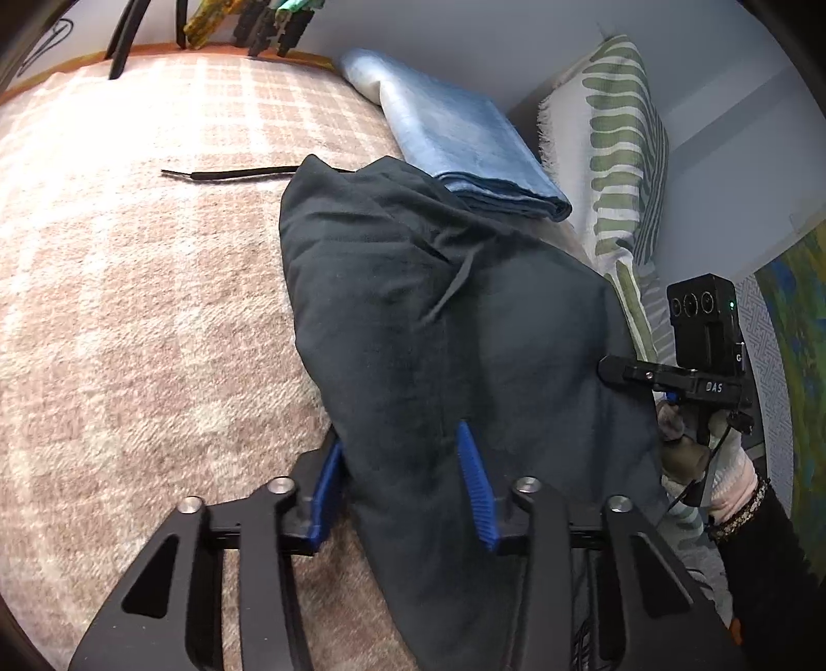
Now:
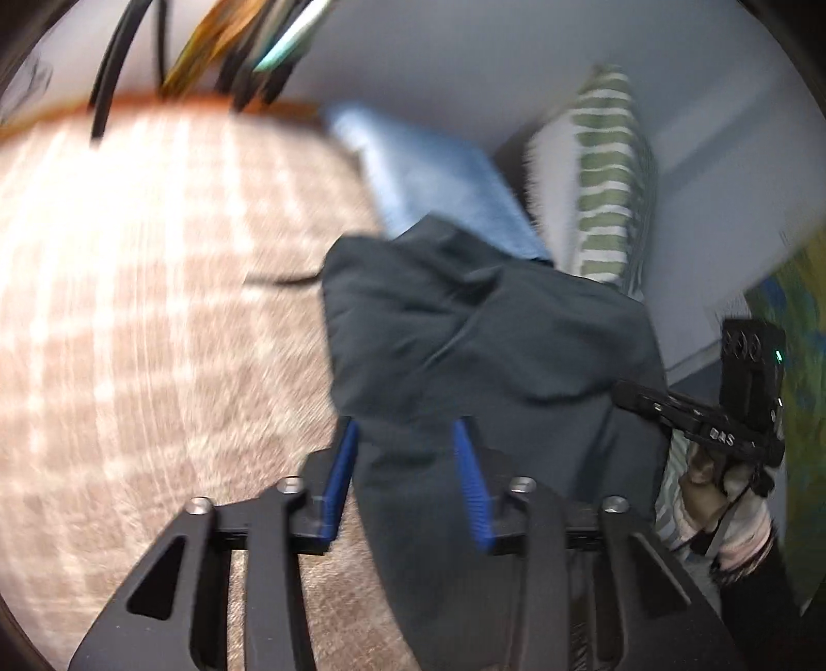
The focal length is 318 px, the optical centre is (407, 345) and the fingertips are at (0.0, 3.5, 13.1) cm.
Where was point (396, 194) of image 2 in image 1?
[413, 119]
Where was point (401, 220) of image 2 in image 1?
[418, 143]
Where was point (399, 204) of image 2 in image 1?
[416, 125]
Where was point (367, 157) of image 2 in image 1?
[384, 88]
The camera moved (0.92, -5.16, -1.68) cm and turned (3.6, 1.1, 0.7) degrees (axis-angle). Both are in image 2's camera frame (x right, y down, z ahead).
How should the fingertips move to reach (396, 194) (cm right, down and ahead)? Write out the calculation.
In image 1: (413, 119)
Lens distortion: too large to triangulate
Depth ~ 26.8 cm
Right of the camera ~ -1.0 cm
Down from the camera ~ -13.7 cm
Offset = (right, down, depth) - fingertips = (-1.0, -13.7, 26.8) - (0.0, 3.5, 13.1) = (-1.0, -17.2, 13.7) cm
Between the fingers? no
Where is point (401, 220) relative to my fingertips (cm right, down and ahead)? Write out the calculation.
In image 1: (418, 143)
Lens distortion: too large to triangulate
Depth ~ 26.2 cm
Right of the camera ~ -0.5 cm
Down from the camera ~ -10.8 cm
Offset = (right, down, depth) - fingertips = (-0.5, -10.8, 26.2) - (0.0, 3.5, 13.1) = (-0.5, -14.3, 13.1) cm
Between the fingers? no
